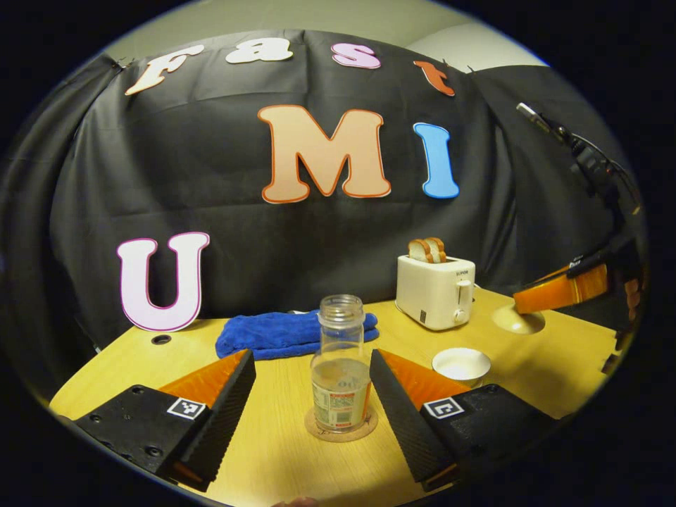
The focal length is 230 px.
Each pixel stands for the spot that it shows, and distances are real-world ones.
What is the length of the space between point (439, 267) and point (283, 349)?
0.354m

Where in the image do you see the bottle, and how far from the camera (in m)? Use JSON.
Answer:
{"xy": [341, 374], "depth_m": 0.154}

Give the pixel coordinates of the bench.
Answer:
(285, 465)

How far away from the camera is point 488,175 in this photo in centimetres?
64.4

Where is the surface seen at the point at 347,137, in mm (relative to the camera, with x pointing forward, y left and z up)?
(535, -34, 354)

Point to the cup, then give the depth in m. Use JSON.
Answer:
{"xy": [461, 365], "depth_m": 0.262}

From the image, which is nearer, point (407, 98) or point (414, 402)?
point (414, 402)

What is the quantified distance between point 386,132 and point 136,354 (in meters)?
0.906

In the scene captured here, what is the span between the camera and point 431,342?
0.394 meters

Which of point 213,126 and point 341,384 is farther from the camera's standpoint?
point 213,126

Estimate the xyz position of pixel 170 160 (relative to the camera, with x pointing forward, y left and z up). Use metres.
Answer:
(0.414, 0.423, 0.281)

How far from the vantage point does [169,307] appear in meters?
0.423

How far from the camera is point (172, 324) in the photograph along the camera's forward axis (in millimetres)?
416

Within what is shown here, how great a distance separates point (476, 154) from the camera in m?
0.634

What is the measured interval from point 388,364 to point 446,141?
0.796 meters

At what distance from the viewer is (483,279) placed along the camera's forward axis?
28.27 inches

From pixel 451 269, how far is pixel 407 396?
39.0cm

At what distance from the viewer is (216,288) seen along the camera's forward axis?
1.727 feet

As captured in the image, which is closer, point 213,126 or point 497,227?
point 213,126

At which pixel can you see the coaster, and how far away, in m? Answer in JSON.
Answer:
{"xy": [313, 426], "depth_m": 0.188}

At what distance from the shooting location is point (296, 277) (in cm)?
58.3
